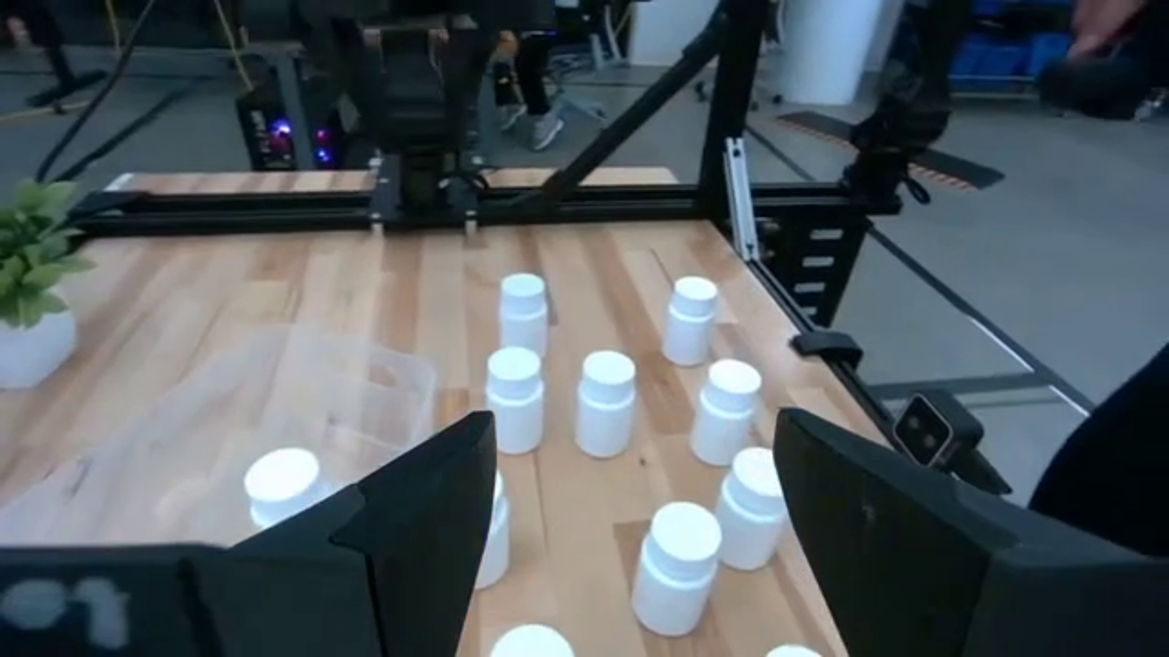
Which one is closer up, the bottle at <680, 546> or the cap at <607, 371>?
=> the bottle
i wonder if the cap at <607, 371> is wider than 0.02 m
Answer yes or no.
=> yes
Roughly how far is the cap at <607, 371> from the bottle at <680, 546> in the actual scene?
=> about 14 cm
